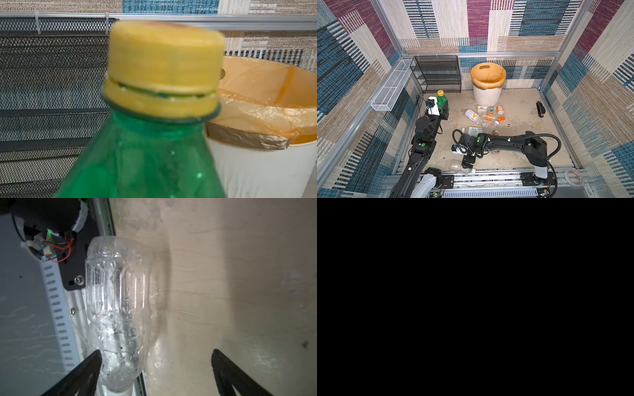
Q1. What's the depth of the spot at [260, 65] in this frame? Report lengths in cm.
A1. Approximately 58 cm.

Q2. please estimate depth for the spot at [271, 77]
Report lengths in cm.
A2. 58 cm or so.

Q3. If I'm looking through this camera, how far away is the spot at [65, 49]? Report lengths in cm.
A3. It's roughly 45 cm from the lens.

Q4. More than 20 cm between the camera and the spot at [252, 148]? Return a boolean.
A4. True

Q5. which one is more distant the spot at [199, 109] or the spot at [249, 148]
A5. I'd go with the spot at [249, 148].

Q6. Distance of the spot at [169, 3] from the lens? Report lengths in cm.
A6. It's roughly 53 cm from the lens.

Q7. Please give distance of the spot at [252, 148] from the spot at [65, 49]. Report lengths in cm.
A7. 35 cm

